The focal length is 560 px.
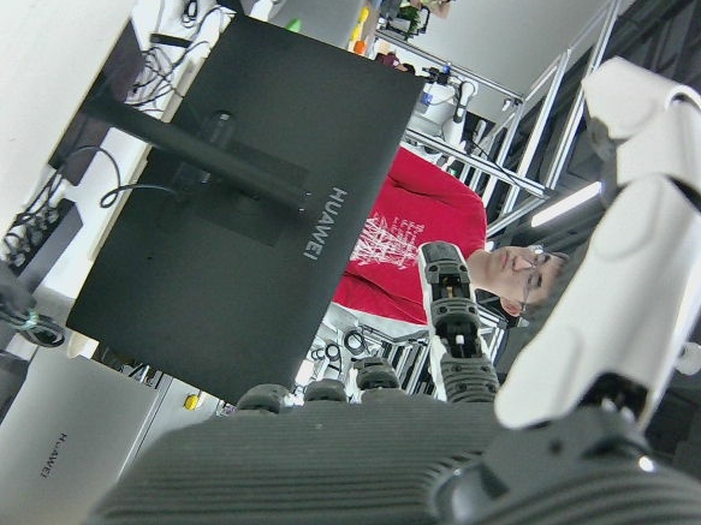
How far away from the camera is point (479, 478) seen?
0.096 meters

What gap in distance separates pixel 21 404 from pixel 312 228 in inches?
23.03

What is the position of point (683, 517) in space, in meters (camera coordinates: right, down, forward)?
(0.051, 0.039, 0.086)

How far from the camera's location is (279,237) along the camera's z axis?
77.3 cm

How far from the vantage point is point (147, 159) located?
79.6 cm

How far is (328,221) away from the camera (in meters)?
0.779

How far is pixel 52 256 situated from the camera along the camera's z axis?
82.8 centimetres

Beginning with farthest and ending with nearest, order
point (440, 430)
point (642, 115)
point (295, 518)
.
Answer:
point (642, 115)
point (440, 430)
point (295, 518)

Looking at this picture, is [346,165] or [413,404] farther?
[346,165]

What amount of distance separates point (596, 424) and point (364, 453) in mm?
41

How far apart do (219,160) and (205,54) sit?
498 mm

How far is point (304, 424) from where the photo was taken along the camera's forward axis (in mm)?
111

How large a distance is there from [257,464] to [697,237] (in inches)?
3.95

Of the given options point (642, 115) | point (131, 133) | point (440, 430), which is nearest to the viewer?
point (440, 430)

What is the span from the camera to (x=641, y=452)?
0.300ft

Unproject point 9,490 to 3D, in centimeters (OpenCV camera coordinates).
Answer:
(-55.3, 37.0, 88.7)

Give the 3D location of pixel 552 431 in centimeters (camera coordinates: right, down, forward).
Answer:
(3.5, 3.0, 9.8)

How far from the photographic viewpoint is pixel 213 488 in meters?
0.094

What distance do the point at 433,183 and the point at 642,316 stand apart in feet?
5.107

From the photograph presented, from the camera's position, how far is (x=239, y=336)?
0.743 metres

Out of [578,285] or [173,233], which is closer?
[578,285]

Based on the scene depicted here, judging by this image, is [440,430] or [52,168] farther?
[52,168]

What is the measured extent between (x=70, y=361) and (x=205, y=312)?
34.9 cm
